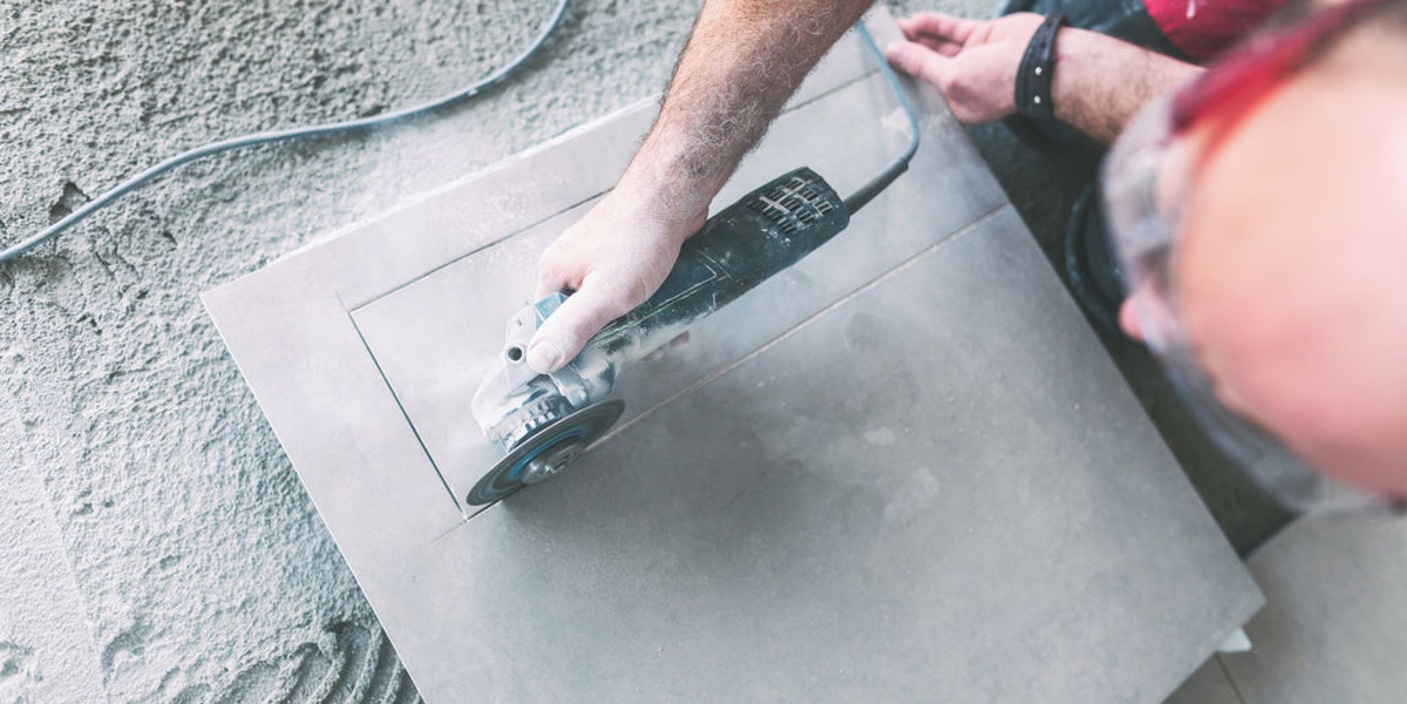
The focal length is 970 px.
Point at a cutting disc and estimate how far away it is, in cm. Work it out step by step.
Position in the image: (543, 448)
Edges: (469, 499), (623, 402)
Apparent span = √((623 - 469)² + (499 - 402)²) = 182 px
True span ≈ 11.5 cm
Depth = focal length · true span / apparent span = 970 · 11.5 / 182 = 61.3 cm
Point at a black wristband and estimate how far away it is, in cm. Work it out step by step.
Position in the image: (1039, 72)
Edges: (1032, 118), (1049, 14)
Apparent span = √((1049 - 1032)² + (118 - 14)²) = 105 px
True span ≈ 8.4 cm
Depth = focal length · true span / apparent span = 970 · 8.4 / 105 = 77.6 cm
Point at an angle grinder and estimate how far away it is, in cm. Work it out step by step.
Position in the image: (653, 325)
Edges: (467, 497), (915, 117)
Apparent span = √((915 - 467)² + (497 - 117)²) = 587 px
True span ≈ 38.1 cm
Depth = focal length · true span / apparent span = 970 · 38.1 / 587 = 63.0 cm
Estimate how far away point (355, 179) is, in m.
0.785
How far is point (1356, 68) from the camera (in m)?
0.342
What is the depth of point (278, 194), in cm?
76.7
